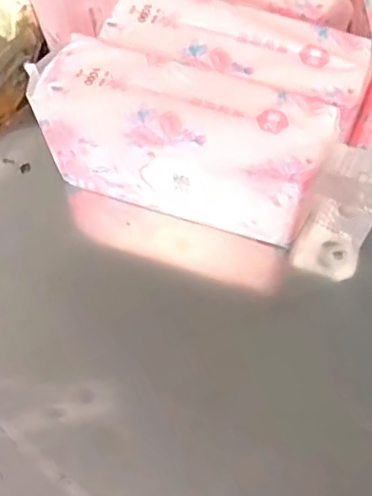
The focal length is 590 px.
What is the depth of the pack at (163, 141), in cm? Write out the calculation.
Edges: (27, 94), (315, 177)
Physical span ≈ 28.5 cm
Apparent span = √((315 - 27)² + (177 - 94)²) = 300 px
Distance from the camera = focal length × physical span / apparent span = 590 × 28.5 / 300 = 56.0 cm
